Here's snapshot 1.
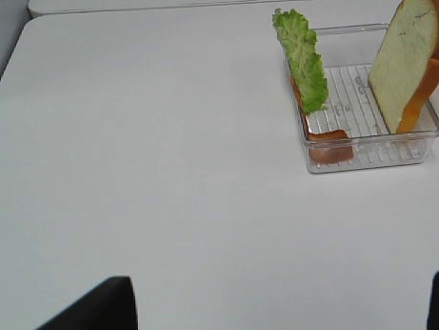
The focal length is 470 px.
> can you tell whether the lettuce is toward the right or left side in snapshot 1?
right
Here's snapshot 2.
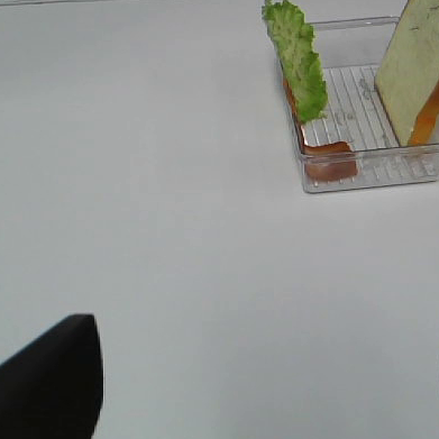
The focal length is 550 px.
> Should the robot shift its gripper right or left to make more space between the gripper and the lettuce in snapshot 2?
left
